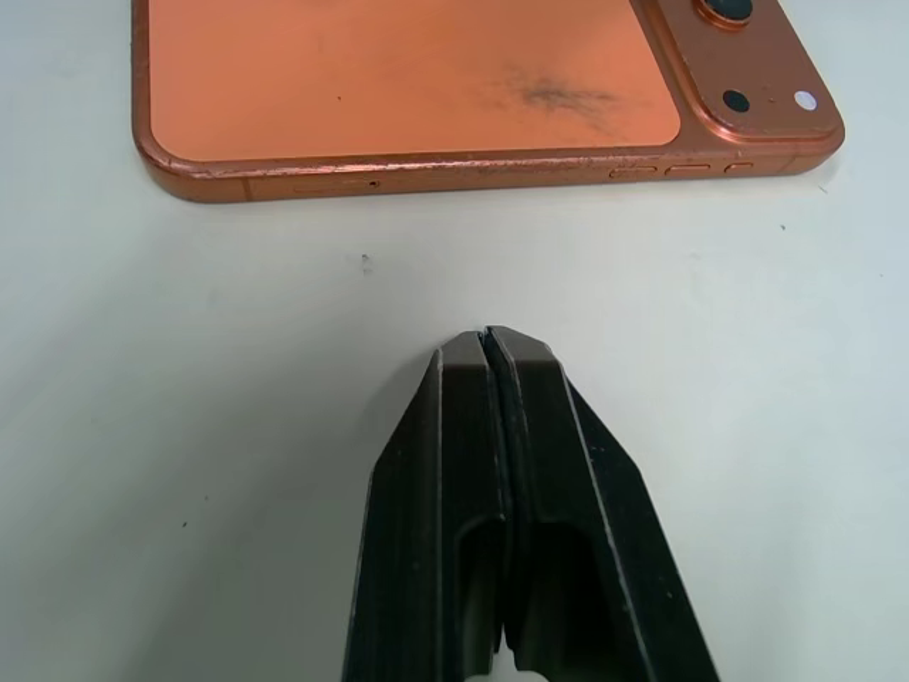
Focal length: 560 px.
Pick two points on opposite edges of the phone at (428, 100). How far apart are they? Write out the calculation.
True size ≈ 15.3 cm
Edge pixels: (134, 100), (831, 100)
Apparent size = 831 - 134 = 697 px
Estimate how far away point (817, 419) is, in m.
0.114
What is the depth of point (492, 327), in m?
0.096
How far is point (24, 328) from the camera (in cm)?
9.3
